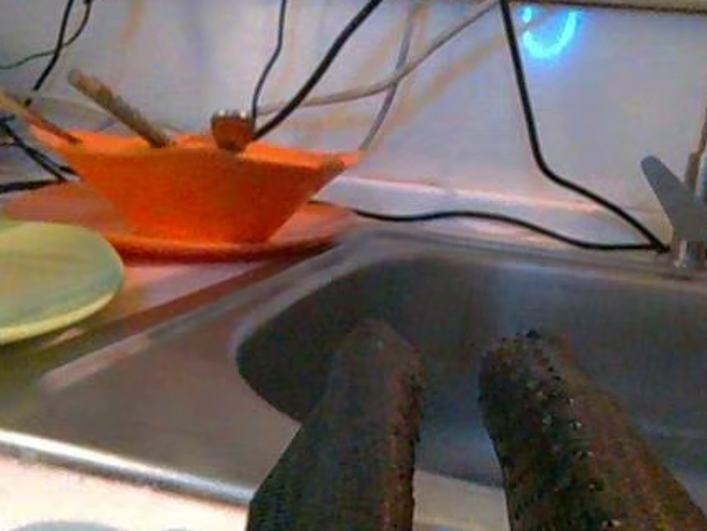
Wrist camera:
- From this vantage point, how far off is point column 493, row 419, in m?
- 0.093 m
- From this vantage point, how far off is point column 239, row 380, in m?
- 0.223 m
- From this vantage point, how far off is point column 32, row 495, in m?
- 0.151 m
